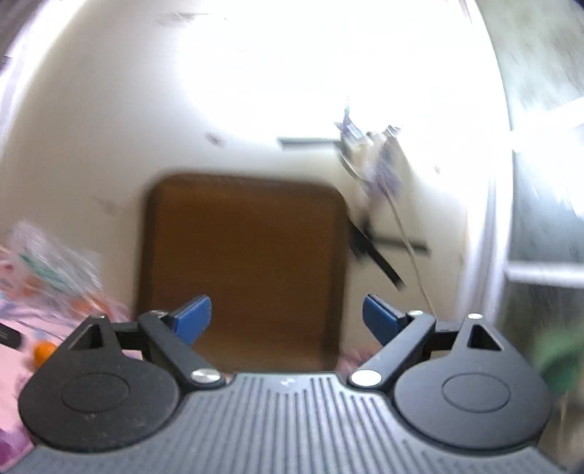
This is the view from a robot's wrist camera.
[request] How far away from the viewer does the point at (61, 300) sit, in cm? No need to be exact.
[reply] Roughly 36 centimeters from the viewpoint.
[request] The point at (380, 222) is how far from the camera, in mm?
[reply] Estimated at 501 millimeters.
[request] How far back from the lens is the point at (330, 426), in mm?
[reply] Around 42 millimeters.
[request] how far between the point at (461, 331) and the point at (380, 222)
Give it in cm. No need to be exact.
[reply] My estimate is 45 centimeters.
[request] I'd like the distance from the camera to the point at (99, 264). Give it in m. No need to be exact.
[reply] That's 0.45 meters.
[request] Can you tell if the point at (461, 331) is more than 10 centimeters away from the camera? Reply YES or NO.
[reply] NO
